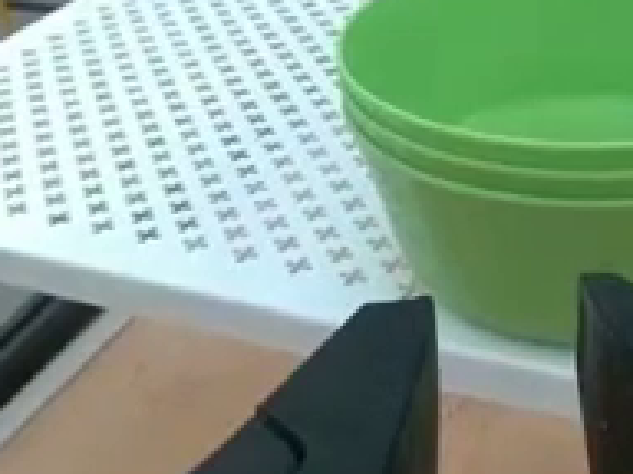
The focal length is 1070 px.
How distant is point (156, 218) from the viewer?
0.317 m

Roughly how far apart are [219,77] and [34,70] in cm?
7.8

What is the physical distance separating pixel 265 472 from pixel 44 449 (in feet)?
1.414

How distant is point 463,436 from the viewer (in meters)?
0.450

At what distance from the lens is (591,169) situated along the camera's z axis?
204 millimetres

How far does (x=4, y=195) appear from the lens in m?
0.339

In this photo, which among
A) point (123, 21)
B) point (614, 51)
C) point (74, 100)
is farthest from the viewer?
point (123, 21)

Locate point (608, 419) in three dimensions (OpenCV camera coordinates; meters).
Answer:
(0.025, 0.016, 0.093)

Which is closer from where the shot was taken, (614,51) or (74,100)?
(614,51)

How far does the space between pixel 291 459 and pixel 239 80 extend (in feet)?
1.081

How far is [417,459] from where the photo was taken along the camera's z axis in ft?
0.265

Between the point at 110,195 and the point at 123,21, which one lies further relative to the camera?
the point at 123,21

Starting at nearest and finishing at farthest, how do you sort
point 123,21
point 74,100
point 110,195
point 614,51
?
point 614,51 < point 110,195 < point 74,100 < point 123,21

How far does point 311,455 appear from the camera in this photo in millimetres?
71

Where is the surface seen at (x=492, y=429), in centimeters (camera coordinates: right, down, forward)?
(7.4, 8.0, 45.1)

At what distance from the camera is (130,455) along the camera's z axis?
46.9cm

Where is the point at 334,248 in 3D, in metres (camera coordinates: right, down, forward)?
(0.005, 0.003, 0.291)

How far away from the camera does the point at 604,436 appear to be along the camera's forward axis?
0.095 metres

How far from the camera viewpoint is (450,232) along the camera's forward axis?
0.231 m

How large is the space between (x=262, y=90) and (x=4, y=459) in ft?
0.683

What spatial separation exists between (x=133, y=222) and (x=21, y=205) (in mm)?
40

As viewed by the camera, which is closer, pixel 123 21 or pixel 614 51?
pixel 614 51
